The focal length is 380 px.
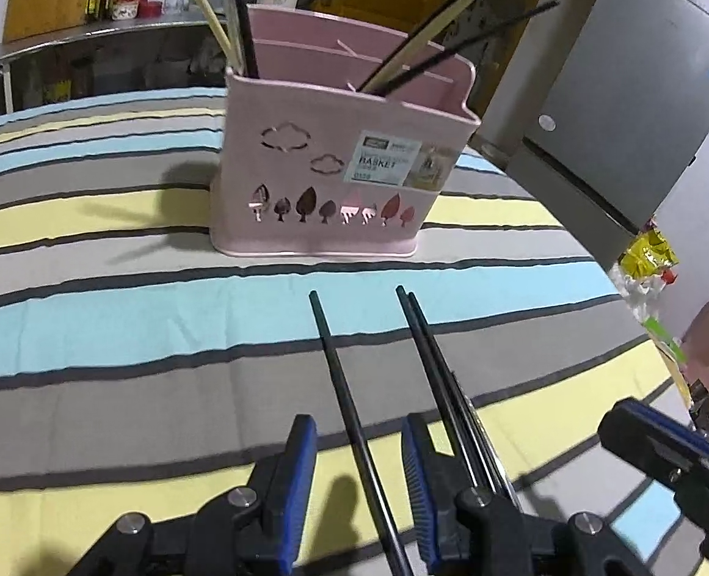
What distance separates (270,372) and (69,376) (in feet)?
0.333

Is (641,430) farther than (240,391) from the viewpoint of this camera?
No

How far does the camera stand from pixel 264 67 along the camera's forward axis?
182 mm

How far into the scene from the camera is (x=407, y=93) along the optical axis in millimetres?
219

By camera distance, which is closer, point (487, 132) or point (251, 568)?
point (251, 568)

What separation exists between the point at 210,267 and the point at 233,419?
0.094 metres

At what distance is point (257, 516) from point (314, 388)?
4.03 inches

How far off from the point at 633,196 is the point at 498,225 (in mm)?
918

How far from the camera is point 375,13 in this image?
1.394 m

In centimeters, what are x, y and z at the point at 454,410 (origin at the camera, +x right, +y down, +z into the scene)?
(5.3, 6.4, 18.6)

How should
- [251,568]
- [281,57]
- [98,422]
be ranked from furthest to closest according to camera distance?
1. [281,57]
2. [98,422]
3. [251,568]

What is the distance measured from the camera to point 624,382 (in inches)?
9.54

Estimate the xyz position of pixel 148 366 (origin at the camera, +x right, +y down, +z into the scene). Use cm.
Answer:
(-9.7, 3.4, 15.4)

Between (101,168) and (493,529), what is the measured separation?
335 mm

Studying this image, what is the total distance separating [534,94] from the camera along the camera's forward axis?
240.4 centimetres

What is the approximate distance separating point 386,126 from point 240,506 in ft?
0.604

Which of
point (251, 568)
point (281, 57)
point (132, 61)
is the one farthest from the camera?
point (132, 61)

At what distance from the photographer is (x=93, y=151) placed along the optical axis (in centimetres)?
26.1

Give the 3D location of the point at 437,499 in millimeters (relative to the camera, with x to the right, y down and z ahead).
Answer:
(19, 48, 74)

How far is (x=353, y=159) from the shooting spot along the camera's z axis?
201mm

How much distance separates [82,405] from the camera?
0.130 meters

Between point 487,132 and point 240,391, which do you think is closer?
point 240,391

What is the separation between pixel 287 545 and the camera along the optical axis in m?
0.064
